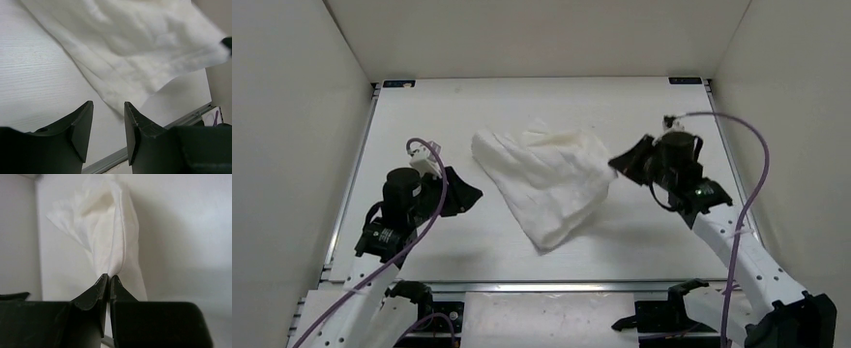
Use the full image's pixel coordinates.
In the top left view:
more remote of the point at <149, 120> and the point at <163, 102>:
The point at <163, 102>
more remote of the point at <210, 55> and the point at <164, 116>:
The point at <164, 116>
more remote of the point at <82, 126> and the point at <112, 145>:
The point at <112, 145>
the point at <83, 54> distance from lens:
0.332 m
